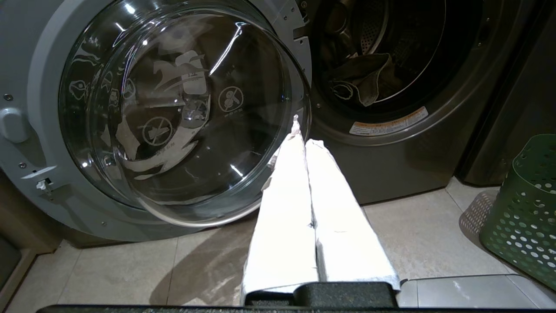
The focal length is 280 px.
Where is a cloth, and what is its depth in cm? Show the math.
Pixel: (365, 81)
Endpoints: (334, 93), (394, 66)
Apparent span = √((394 - 334)² + (93 - 66)²) = 66 px
Physical span ≈ 18.1 cm
Distance from the camera = focal length · physical span / apparent span = 280 · 18.1 / 66 = 76.8 cm
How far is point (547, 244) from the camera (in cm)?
71.0
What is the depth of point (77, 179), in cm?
41.2
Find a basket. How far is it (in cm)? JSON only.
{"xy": [518, 233], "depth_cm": 75.7}
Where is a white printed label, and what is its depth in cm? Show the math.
Pixel: (362, 128)
Endpoints: (349, 132), (427, 115)
Apparent span = √((427 - 349)² + (132 - 115)²) = 80 px
Physical span ≈ 24.4 cm
Distance from the camera = focal length · physical span / apparent span = 280 · 24.4 / 80 = 85.4 cm
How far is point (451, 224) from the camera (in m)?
0.956
